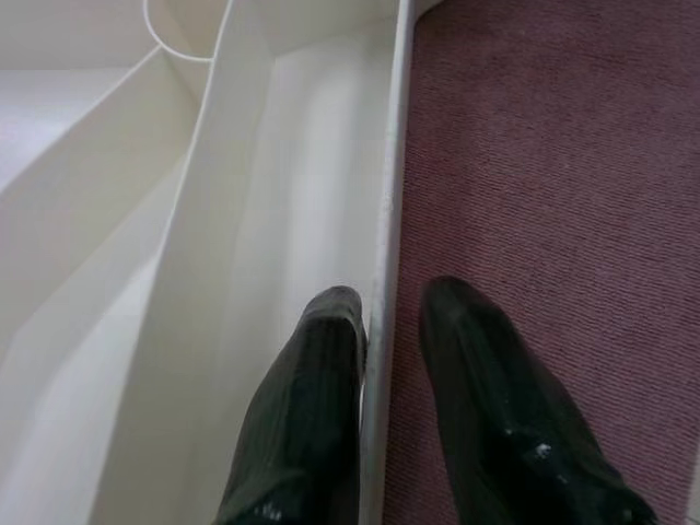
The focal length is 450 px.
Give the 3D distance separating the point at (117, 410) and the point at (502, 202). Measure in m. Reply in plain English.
Going straight from the point at (117, 410) to the point at (502, 202) covers 0.128 m.

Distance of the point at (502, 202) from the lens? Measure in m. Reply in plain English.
Measured from the camera, the point at (502, 202) is 0.153 m away.

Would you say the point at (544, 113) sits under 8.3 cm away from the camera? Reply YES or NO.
NO.

